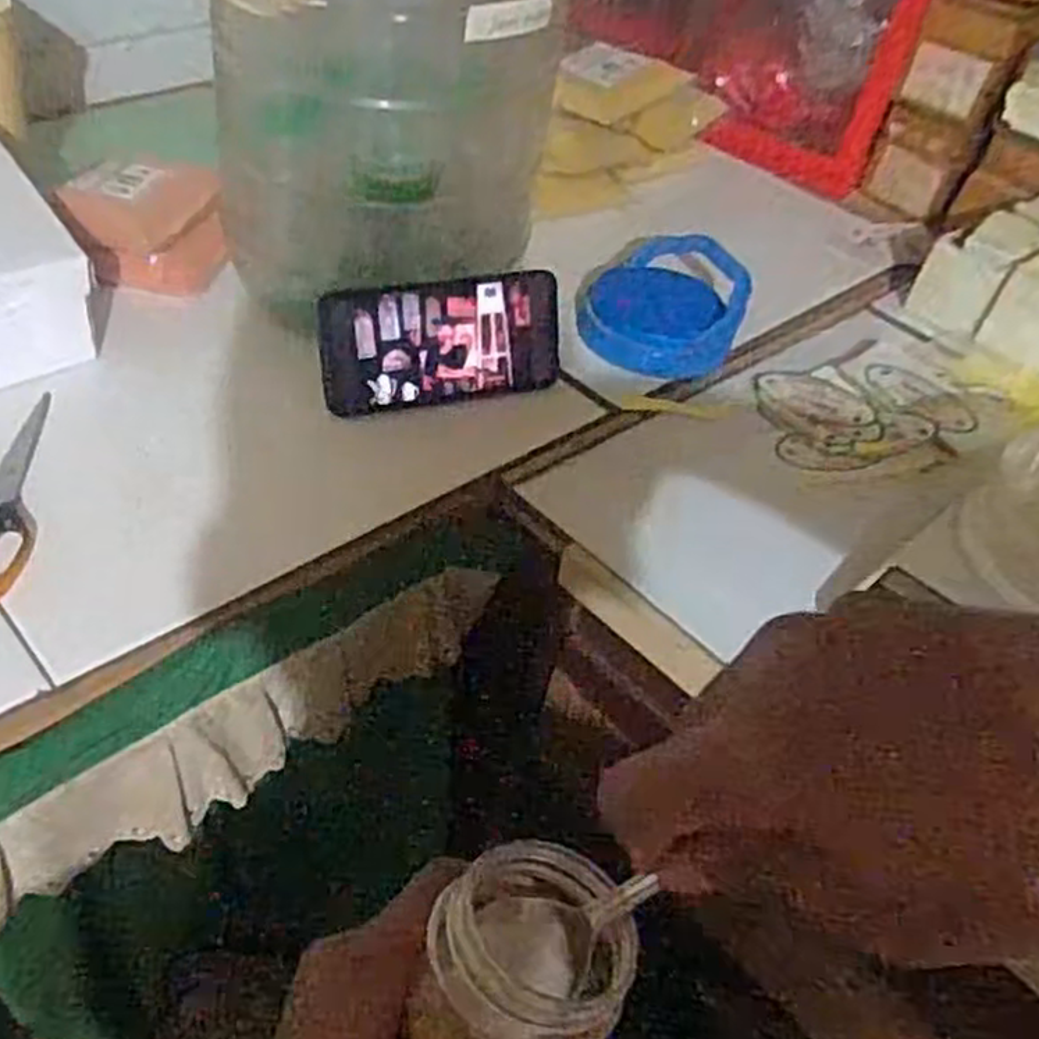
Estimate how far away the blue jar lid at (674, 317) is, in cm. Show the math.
Edge pixels: (574, 305), (749, 305)
Physical size across the line of sight ≈ 12.7 cm
Size in the image = 749 - 574 = 175 px
Focal length ≈ 960 px
Distance from the camera = focal length · physical size / size in the image = 960 · 12.7 / 175 = 69.7 cm
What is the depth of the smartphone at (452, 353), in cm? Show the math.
Edge pixels: (318, 357), (559, 331)
Physical size across the line of sight ≈ 16.0 cm
Size in the image = √((559 - 318)² + (357 - 331)²) = 242 px
Distance from the camera = focal length · physical size / size in the image = 960 · 16.0 / 242 = 63.5 cm
